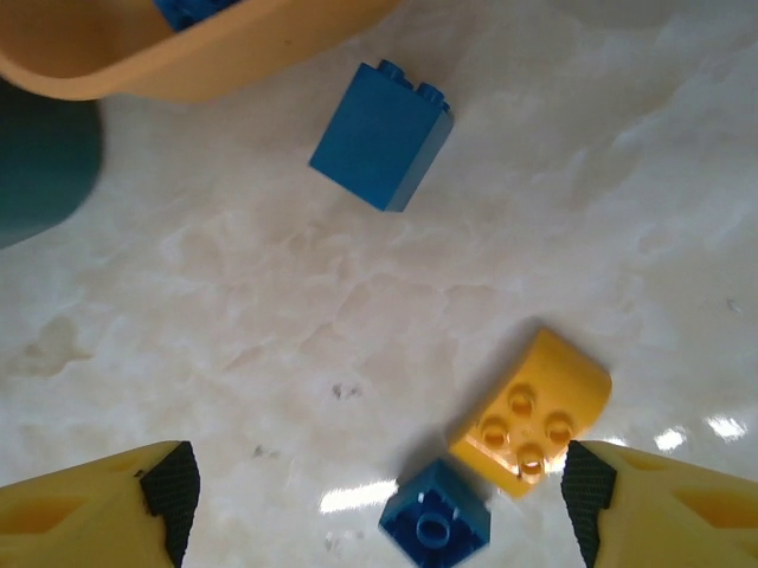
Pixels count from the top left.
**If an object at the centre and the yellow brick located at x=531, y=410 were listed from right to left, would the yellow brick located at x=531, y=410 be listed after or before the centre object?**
before

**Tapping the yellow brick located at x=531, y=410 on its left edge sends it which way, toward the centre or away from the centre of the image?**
away from the centre

